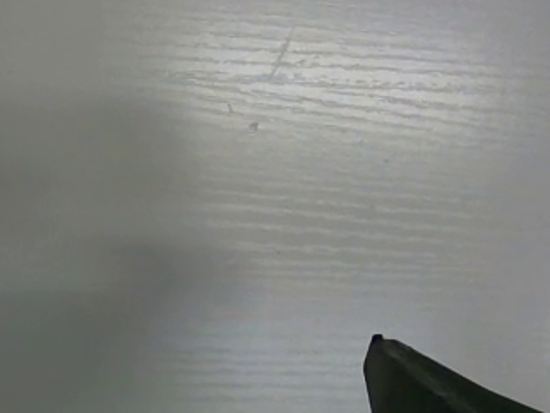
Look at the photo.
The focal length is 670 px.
How much distance separates the camera from the point at [124, 215], in m? Answer: 0.181
From the camera, how far is the point at [535, 317], in m? Answer: 0.234
Depth of the point at [458, 21] from the viewer, in m? Answer: 0.199
Which one's nearer, the point at [425, 381] or the point at [449, 326]? Answer: point at [425, 381]
What's the depth of the point at [456, 33] in this frame, in m? Answer: 0.200
What's the depth of the point at [257, 389] in this frame, in m? Answer: 0.206
